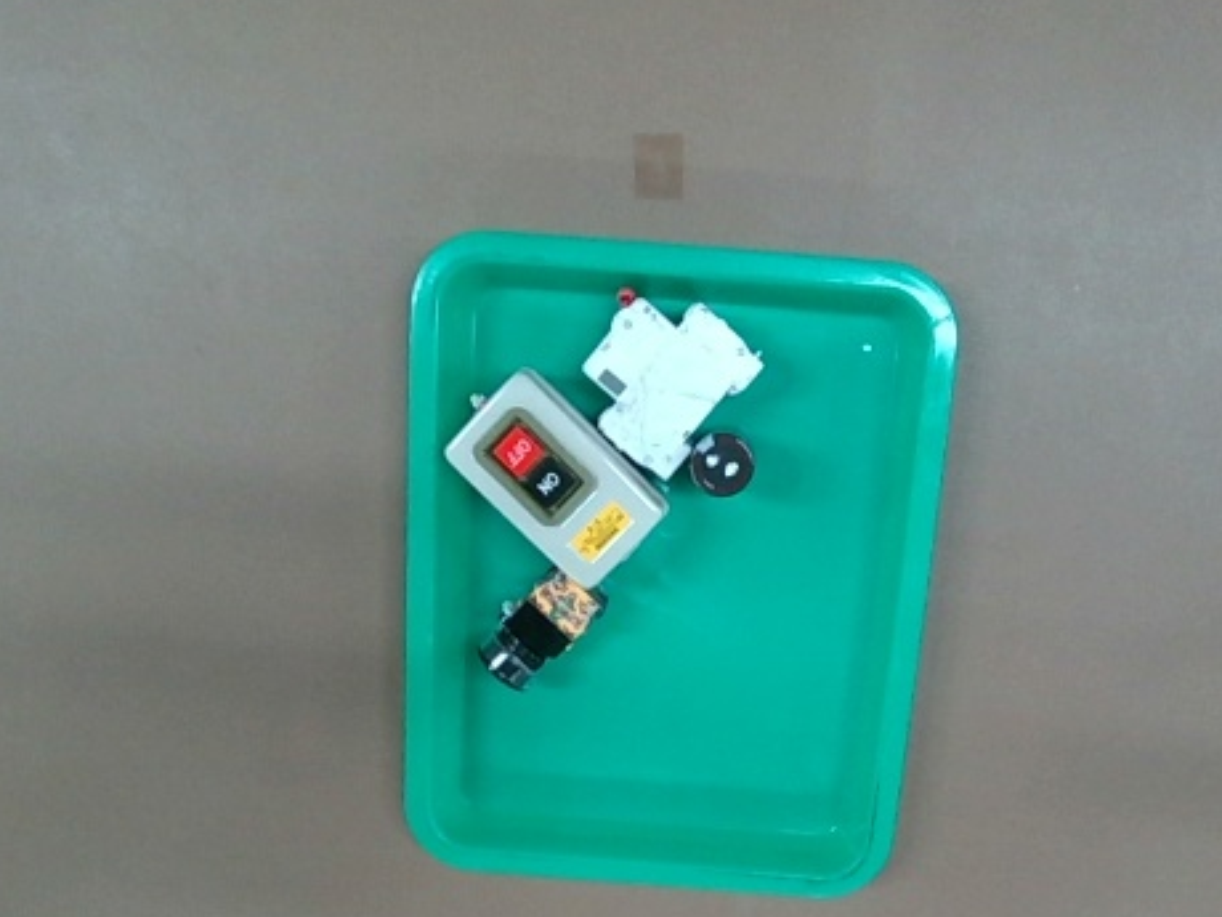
Any idea how wide the green tray at pixel column 715, row 742 is?
Answer: 262 mm
How far off is the green tray at pixel column 715, row 742 from whoever took this picture?
Answer: 572 mm
